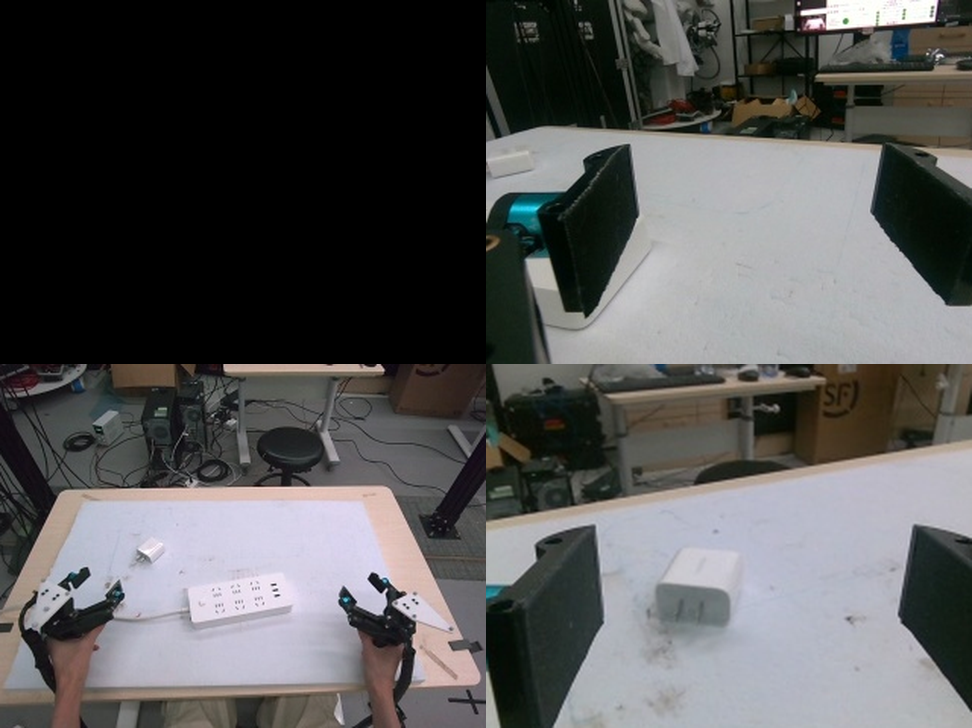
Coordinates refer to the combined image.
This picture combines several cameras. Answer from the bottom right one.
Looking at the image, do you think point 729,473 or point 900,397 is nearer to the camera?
point 729,473

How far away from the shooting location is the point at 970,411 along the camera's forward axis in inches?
91.94

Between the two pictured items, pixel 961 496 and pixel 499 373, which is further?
pixel 499 373

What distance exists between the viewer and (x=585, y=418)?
2.562 m

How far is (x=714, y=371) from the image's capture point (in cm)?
167.2

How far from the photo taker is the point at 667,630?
0.870 ft

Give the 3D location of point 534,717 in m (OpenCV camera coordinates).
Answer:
(-0.032, 0.028, 0.070)

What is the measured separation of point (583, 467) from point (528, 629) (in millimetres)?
2788

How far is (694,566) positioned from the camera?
0.276 meters

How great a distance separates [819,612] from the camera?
0.281m

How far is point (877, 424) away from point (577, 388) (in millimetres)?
1863

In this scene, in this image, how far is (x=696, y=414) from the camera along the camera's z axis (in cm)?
240.1

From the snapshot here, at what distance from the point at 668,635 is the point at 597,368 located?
59.91 inches

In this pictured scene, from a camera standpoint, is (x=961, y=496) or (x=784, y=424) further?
(x=784, y=424)

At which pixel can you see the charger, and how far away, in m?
(699, 584), 0.258 m

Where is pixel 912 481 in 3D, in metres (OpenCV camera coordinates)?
(0.208, -0.073, 0.498)

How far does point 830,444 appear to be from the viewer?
8.650 feet

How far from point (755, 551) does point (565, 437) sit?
2.522 metres
